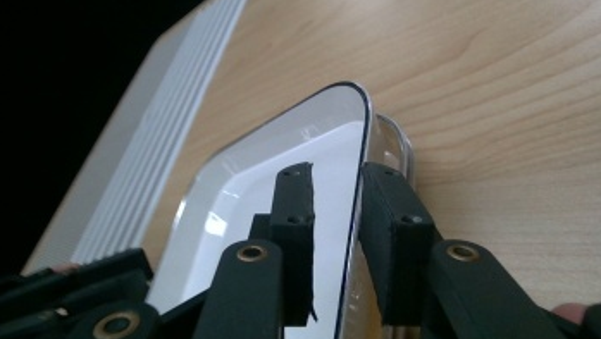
Is pixel (532, 0) further away from the camera than pixel (555, 162)? (yes/no) -> Yes.
From the camera, how far is pixel (267, 83)? Use centimetres. -> Approximately 31.2 cm.
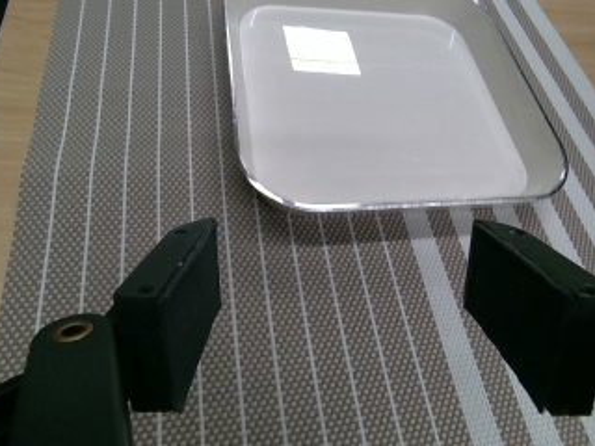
Is pixel (296, 212) further away from the camera than pixel (382, 398)? (yes/no) -> Yes.
From the camera, how far is pixel (253, 326)? Use centimetres. -> Approximately 14.5 cm.
